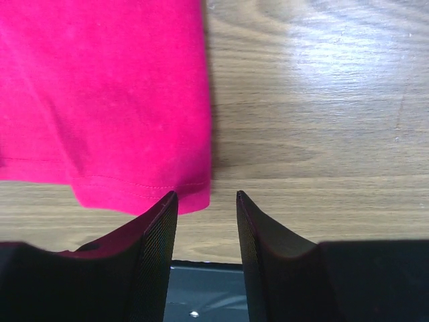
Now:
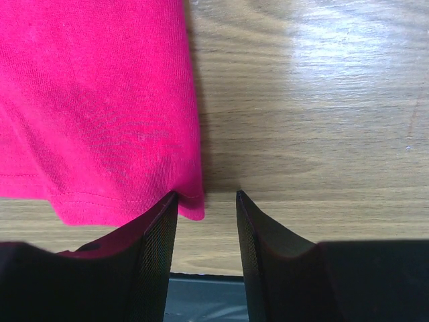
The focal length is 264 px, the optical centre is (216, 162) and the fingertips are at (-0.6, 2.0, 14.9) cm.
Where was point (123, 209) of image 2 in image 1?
[134, 193]
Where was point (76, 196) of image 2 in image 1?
[93, 180]
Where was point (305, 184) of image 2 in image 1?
[305, 172]
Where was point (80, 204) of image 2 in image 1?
[96, 187]
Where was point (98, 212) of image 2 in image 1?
[112, 196]
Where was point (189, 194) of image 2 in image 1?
[197, 182]
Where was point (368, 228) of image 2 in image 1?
[363, 216]
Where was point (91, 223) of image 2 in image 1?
[105, 207]
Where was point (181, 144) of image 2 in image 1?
[194, 132]
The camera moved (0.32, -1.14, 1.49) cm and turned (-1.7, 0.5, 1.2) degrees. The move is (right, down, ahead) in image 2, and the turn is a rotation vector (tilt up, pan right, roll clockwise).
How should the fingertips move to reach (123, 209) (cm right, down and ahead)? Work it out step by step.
Same point in image 1: (134, 193)
Lens distortion: small
Corrected for the turn = (134, 193) rotated by (1.7, -0.5, -1.2) degrees = (132, 187)
Parallax in y = 187 - 209 = -22 px
Pixels from centre = 187 - 162 = 25 px
Depth = (focal length * move down - pixels from centre * move ahead) / parallax = (264 * (-1.14) - 25 * 1.49) / (-22) = (-300.96 - 37.25) / (-22) = -338.21 / (-22) = 15.4 cm
Right of the camera = (x - centre x) * depth / focal length = (123 - 216) * 15.4 / 264 = -5.4 cm
Down from the camera = (y - centre y) * depth / focal length = (209 - 162) * 15.4 / 264 = 2.7 cm
Offset = (right, down, depth) - fingertips = (-5.4, 2.7, 15.4) - (-0.6, 2.0, 14.9) = (-4.8, 0.7, 0.5) cm
Is that point where the fingertips would close? maybe
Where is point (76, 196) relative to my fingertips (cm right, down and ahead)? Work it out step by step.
Same point in image 1: (93, 180)
Lens distortion: small
Corrected for the turn = (93, 180) rotated by (1.7, -0.5, -1.2) degrees = (91, 175)
Parallax in y = 175 - 196 = -21 px
Pixels from centre = 175 - 162 = 13 px
Depth = (focal length * move down - pixels from centre * move ahead) / parallax = (264 * (-1.14) - 13 * 1.49) / (-21) = (-300.96 - 19.37) / (-21) = -320.33 / (-21) = 15.3 cm
Right of the camera = (x - centre x) * depth / focal length = (76 - 216) * 15.3 / 264 = -8.1 cm
Down from the camera = (y - centre y) * depth / focal length = (196 - 162) * 15.3 / 264 = 2.0 cm
Offset = (right, down, depth) - fingertips = (-8.1, 2.0, 15.3) - (-0.6, 2.0, 14.9) = (-7.5, 0.0, 0.4) cm
Is that point where the fingertips would close? no
